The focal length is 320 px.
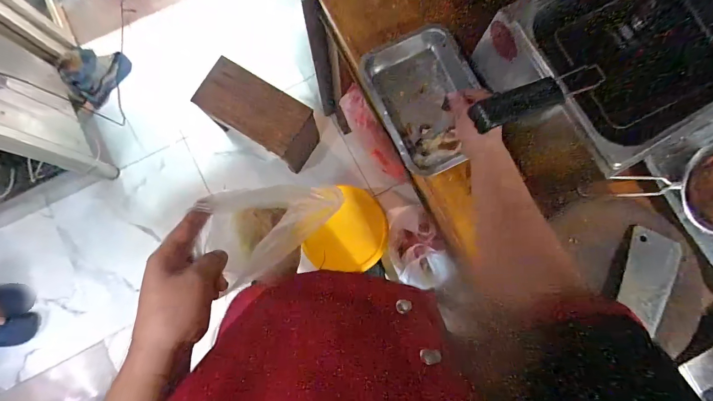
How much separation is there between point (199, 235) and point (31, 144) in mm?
1132

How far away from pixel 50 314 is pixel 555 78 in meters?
1.786

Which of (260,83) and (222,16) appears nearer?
(260,83)

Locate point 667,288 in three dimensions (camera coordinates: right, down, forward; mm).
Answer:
(490, 138, 508)

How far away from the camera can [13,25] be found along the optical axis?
1.181 m

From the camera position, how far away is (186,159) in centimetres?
138.8

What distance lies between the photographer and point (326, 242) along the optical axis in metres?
1.030

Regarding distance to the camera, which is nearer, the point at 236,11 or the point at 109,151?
the point at 109,151

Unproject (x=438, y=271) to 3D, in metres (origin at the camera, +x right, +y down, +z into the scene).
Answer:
(0.262, 0.226, 1.030)

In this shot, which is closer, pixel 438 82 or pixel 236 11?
pixel 438 82

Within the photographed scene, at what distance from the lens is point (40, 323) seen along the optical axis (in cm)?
123.7

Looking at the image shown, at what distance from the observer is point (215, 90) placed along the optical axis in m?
1.146

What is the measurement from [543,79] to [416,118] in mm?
212

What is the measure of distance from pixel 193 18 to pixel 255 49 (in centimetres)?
31.5

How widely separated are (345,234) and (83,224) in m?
1.116

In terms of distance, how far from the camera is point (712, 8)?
485 millimetres

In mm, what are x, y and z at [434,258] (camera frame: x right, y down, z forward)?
(250, 187, 1036)

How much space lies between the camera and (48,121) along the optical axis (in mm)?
1056

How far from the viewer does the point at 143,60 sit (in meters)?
1.489

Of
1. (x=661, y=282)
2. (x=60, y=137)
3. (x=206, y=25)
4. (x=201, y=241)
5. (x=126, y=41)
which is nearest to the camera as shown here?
(x=201, y=241)

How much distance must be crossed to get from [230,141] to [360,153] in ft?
1.778

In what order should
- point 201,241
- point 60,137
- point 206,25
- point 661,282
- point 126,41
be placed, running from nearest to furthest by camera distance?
point 201,241 < point 661,282 < point 60,137 < point 126,41 < point 206,25

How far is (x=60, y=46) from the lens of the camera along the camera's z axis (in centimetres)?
133.1
